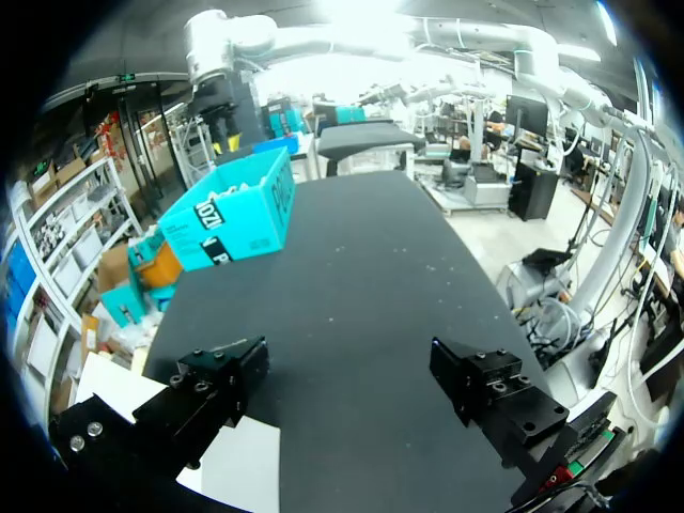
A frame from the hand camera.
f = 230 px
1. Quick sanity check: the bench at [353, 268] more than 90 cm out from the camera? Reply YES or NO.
NO
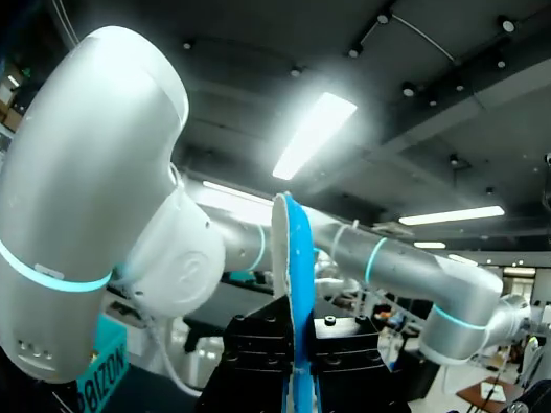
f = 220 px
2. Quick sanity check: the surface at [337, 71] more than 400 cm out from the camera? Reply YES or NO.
NO
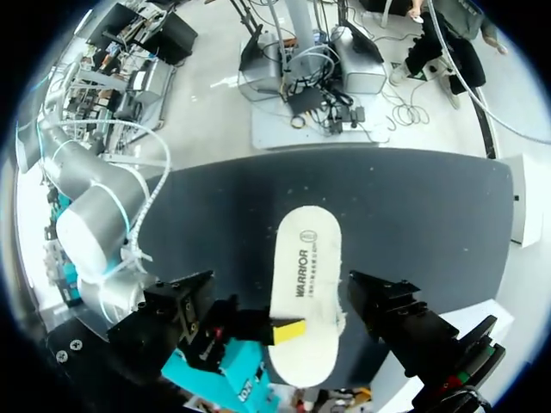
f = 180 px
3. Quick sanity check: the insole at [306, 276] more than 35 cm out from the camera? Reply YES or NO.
NO
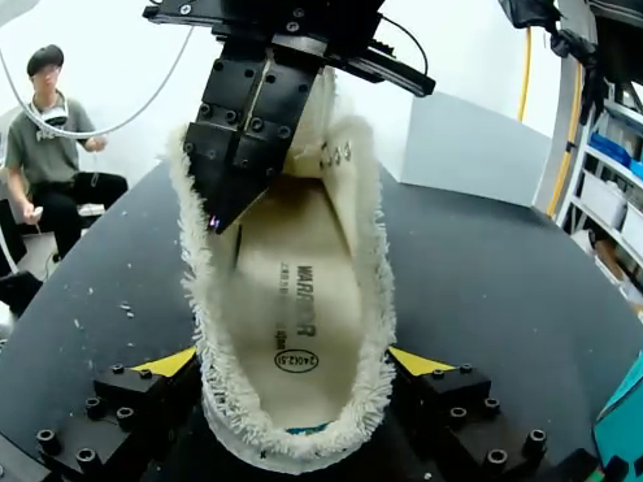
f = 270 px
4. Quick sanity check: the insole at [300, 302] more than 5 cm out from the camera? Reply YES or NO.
YES
